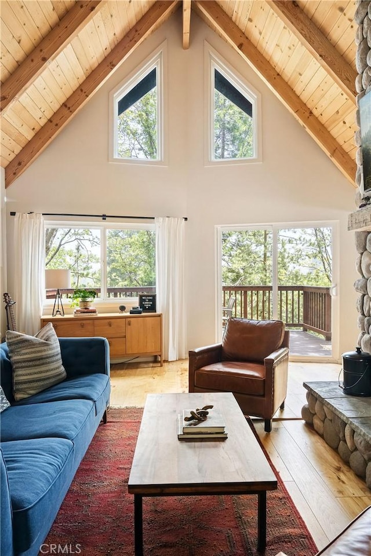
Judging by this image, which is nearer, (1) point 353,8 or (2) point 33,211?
(1) point 353,8

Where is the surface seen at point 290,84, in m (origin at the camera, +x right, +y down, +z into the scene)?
(1.33, -2.44, 4.49)

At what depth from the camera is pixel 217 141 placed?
17.5 ft

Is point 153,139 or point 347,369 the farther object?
point 153,139

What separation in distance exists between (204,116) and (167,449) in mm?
4800

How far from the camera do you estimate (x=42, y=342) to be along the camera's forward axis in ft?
8.55

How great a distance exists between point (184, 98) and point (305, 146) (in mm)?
1908

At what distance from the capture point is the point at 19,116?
4.00 m

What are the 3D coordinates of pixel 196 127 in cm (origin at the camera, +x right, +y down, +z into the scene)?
(17, -223, 526)

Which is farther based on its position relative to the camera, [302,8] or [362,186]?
[302,8]

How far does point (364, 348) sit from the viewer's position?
297cm

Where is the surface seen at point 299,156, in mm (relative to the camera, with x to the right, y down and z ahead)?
(1602, -1708, 5000)

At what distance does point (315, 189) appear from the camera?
4973mm

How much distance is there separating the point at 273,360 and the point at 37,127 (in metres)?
3.92

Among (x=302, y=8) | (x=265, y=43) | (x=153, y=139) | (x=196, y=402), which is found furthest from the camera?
(x=153, y=139)

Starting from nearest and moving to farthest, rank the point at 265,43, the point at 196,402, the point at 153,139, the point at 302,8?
the point at 196,402
the point at 302,8
the point at 265,43
the point at 153,139

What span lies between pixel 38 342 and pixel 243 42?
431cm

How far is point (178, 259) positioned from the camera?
512cm

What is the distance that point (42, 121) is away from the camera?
4.39 m

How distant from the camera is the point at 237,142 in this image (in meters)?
5.28

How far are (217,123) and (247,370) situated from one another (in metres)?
3.91

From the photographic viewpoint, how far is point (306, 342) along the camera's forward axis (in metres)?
5.18

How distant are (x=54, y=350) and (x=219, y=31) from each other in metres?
4.57
